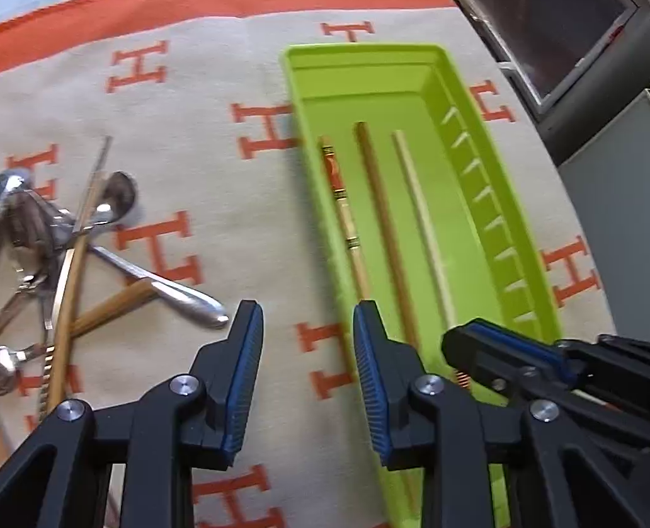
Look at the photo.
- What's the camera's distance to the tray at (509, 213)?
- 0.210 m
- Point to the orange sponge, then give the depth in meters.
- no orange sponge in view
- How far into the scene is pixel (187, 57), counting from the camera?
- 0.244 m
